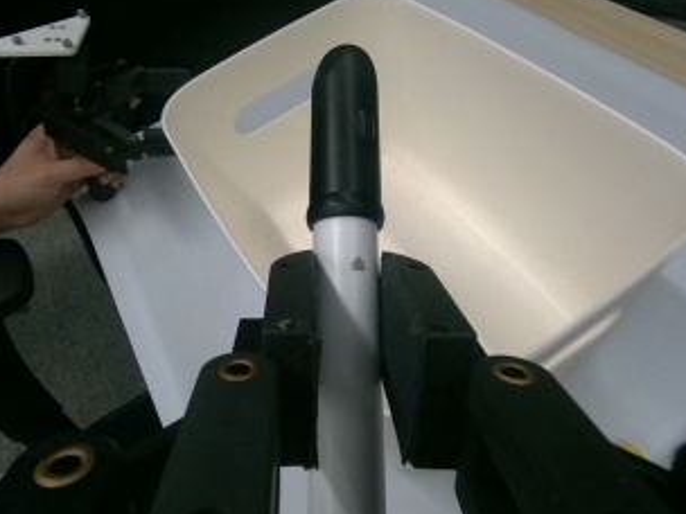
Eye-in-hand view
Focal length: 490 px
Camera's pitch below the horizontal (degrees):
57
